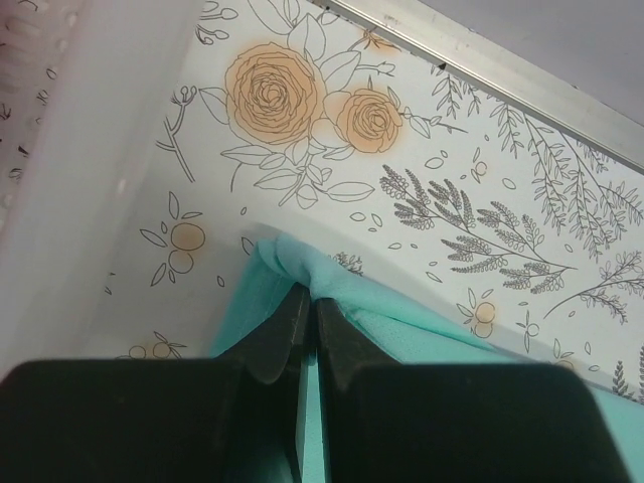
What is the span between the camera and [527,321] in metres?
0.192

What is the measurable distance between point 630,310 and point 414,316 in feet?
0.421

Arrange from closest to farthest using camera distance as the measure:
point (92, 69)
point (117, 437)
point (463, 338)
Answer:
point (117, 437) → point (92, 69) → point (463, 338)

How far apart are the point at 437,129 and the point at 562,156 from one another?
0.068 metres

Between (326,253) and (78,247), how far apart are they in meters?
0.095

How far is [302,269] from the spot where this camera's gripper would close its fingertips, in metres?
0.010

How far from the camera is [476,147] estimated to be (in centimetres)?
17.7

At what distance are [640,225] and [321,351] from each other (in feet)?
0.680

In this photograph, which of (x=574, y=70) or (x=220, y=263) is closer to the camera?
(x=220, y=263)

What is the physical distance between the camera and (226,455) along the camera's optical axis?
0.031 meters

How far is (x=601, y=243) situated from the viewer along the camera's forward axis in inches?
7.76

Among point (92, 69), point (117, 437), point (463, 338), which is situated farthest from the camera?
point (463, 338)

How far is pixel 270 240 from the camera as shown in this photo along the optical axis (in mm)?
161

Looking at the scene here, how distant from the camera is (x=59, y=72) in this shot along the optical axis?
0.137 meters

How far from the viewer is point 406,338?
168 millimetres

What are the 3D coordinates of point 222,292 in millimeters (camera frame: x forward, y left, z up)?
(159, 37, -19)

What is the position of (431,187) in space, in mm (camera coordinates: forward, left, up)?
(174, -52, 25)

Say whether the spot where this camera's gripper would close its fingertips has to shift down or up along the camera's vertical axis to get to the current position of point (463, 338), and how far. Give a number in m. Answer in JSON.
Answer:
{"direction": "down", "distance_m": 0.025}

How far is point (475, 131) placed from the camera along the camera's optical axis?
6.94 inches

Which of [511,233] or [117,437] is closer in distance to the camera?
[117,437]

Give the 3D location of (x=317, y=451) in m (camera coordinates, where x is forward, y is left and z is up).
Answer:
(0.170, -0.001, -0.089)

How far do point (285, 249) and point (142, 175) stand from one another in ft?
0.200

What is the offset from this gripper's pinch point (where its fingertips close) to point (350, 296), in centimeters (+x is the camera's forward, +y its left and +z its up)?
(0.8, -1.6, -0.2)

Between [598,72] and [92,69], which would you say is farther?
[598,72]

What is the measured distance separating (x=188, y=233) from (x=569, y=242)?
179mm

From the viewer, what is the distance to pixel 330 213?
0.166 m

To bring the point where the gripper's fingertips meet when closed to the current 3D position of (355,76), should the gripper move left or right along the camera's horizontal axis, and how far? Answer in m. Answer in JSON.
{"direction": "right", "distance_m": 0.019}
